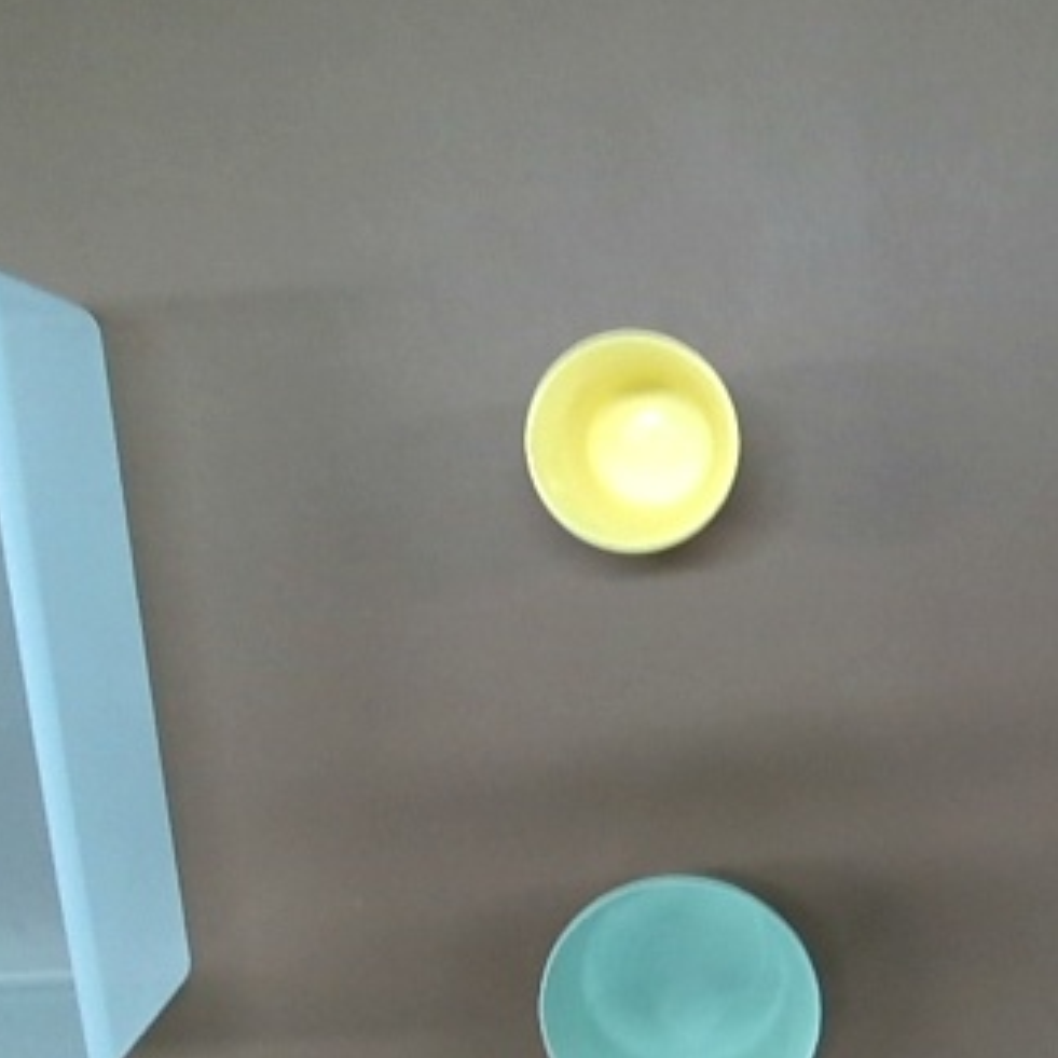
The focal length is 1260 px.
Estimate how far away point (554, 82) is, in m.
0.51
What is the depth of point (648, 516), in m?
0.53
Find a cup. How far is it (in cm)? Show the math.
Position in the image: (632, 444)
Opposite edges: (634, 331), (634, 554)
Size in pixels = 554 − 331 = 223 px
Real size ≈ 8.8 cm
Distance = focal length × real size / size in pixels = 1260 × 8.8 / 223 = 49.7 cm
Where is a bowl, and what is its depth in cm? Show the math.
Position in the image: (677, 1007)
Opposite edges: (538, 1009), (823, 1009)
Size in pixels = 823 − 538 = 285 px
Real size ≈ 12.6 cm
Distance = focal length × real size / size in pixels = 1260 × 12.6 / 285 = 55.7 cm
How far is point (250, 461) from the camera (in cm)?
53.6
